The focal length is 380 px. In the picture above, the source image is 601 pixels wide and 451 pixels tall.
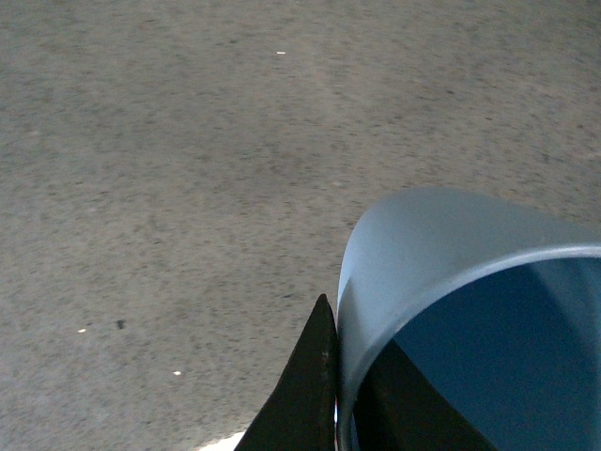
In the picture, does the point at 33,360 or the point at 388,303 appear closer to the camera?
the point at 388,303

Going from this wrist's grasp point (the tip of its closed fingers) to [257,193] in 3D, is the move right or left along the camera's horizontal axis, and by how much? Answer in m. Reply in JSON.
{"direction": "left", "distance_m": 0.040}

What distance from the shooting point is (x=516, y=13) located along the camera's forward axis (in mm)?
247

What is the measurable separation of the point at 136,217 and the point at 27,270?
101mm

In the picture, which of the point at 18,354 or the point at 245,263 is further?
the point at 18,354

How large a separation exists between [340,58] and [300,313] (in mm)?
184

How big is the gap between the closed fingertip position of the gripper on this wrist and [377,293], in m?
0.023

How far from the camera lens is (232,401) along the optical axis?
290 mm

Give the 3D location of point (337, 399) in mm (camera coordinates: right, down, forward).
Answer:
(7, 33, 73)

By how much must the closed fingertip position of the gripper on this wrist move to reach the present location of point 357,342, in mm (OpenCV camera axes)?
(3, 1, -26)

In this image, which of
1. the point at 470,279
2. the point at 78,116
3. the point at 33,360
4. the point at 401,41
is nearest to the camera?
the point at 470,279

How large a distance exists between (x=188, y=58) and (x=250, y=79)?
0.048 m

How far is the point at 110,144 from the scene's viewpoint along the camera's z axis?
279 millimetres

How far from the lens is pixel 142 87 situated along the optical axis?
0.273 metres

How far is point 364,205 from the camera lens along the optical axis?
266mm

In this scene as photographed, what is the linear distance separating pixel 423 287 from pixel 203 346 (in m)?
0.252

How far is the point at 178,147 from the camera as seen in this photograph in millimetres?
274

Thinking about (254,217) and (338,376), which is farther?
(254,217)

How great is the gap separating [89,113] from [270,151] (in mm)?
140

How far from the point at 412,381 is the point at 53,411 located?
346 mm

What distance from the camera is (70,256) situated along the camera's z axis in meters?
0.290

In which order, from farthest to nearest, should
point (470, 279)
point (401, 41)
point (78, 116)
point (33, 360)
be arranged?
point (33, 360)
point (78, 116)
point (401, 41)
point (470, 279)

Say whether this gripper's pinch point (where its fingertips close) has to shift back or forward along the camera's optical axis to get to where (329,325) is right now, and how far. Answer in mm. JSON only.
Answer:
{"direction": "back", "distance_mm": 18}

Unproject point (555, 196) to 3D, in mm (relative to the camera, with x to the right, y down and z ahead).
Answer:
(174, -23, 254)

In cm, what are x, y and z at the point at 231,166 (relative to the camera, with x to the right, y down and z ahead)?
(-5.0, -4.7, 27.2)

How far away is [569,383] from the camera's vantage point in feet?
0.384

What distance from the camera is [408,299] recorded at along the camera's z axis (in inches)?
2.69
